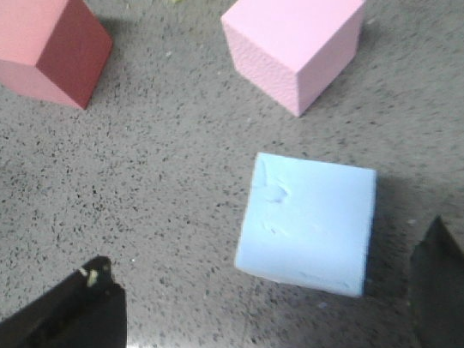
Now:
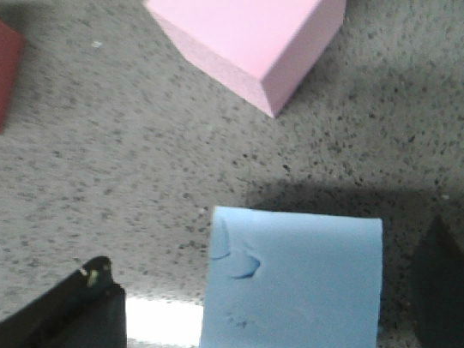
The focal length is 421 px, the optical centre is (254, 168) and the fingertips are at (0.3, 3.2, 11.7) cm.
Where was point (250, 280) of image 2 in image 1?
[280, 204]
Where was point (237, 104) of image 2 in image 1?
[271, 104]
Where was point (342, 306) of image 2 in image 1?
[343, 224]
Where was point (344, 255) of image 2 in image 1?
[346, 190]
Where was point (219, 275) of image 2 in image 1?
[257, 198]
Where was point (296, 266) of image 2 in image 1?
[312, 196]
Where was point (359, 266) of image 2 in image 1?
[356, 198]
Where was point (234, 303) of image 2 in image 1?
[267, 217]
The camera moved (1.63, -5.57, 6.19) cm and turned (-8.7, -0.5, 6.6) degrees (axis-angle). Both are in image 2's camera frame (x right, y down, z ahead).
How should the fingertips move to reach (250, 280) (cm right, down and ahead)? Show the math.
In image 1: (280, 204)
Lens distortion: small
Without the rotation = (280, 204) rotated by (8.7, 0.5, -6.6) degrees = (284, 137)
Disparity in y = 137 - 280 = -143 px
Pixels from centre = 137 - 168 = -31 px
Depth = (focal length × move down - pixels from centre × move ahead) / disparity = (421 × (-5.57) - (-31) × 6.19) / (-143) = (-2344.97 - (-191.89)) / (-143) = -2153.08 / (-143) = 15.1 cm
Right of the camera = (x - centre x) × depth / focal length = (250 - 254) × 15.1 / 421 = -0.1 cm
Down from the camera = (y - centre y) × depth / focal length = (280 - 168) × 15.1 / 421 = 4.0 cm
Offset = (right, down, depth) - fingertips = (-0.1, 4.0, 15.1) - (0.3, 3.2, 11.7) = (-0.4, 0.8, 3.4) cm
Is that point where the fingertips would close? no
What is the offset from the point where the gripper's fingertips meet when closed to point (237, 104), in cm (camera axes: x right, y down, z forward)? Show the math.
In image 1: (271, 104)
Lens distortion: small
Without the rotation = (271, 104) rotated by (8.7, 0.5, -6.6) degrees = (264, 35)
Disparity in y = 35 - 104 = -69 px
Pixels from centre = 35 - 168 = -133 px
Depth = (focal length × move down - pixels from centre × move ahead) / disparity = (421 × (-5.57) - (-133) × 6.19) / (-69) = (-2344.97 - (-823.27)) / (-69) = -1521.7 / (-69) = 22.1 cm
Right of the camera = (x - centre x) × depth / focal length = (237 - 254) × 22.1 / 421 = -0.9 cm
Down from the camera = (y - centre y) × depth / focal length = (104 - 168) × 22.1 / 421 = -3.4 cm
Offset = (right, down, depth) - fingertips = (-0.9, -3.4, 22.1) - (0.3, 3.2, 11.7) = (-1.2, -6.6, 10.4) cm
Is that point where the fingertips would close? no
